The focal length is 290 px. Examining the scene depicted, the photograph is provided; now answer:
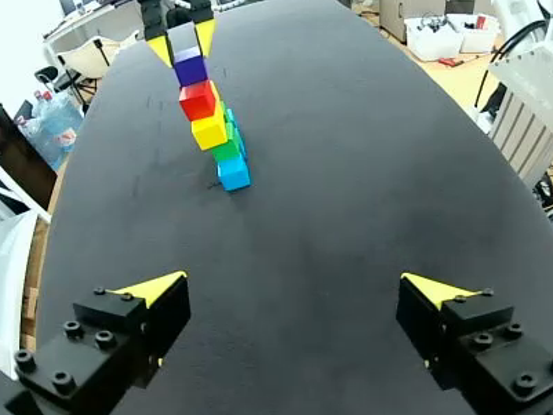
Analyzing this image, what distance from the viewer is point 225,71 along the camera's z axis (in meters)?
0.514

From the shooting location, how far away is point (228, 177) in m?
0.331

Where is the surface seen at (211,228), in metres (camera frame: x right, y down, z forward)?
(-0.074, 0.025, 0.328)

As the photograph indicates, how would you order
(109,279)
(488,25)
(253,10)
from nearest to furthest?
(109,279) < (253,10) < (488,25)

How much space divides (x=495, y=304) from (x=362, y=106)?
378 millimetres

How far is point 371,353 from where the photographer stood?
0.748 feet

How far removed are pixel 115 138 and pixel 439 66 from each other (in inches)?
79.98

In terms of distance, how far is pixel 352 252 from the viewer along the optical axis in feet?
0.930

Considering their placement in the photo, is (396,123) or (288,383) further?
(396,123)

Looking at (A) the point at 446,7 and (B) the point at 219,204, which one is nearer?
(B) the point at 219,204

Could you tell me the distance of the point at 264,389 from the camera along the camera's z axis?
0.745ft

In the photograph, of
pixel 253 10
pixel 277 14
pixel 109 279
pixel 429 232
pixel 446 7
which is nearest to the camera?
pixel 429 232

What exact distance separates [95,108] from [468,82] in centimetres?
204.4

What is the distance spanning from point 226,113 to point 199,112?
0.089 meters

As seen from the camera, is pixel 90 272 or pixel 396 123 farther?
pixel 396 123

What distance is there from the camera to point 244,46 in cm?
56.2

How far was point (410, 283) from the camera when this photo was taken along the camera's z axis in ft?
0.323

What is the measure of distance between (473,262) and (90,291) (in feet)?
1.457

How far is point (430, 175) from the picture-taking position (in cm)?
31.2

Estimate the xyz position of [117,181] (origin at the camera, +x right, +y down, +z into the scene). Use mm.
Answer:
(-245, -34, 401)

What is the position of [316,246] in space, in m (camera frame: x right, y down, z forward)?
(0.041, 0.040, 0.295)

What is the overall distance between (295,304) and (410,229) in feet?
0.460

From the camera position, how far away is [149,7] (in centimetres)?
22.9
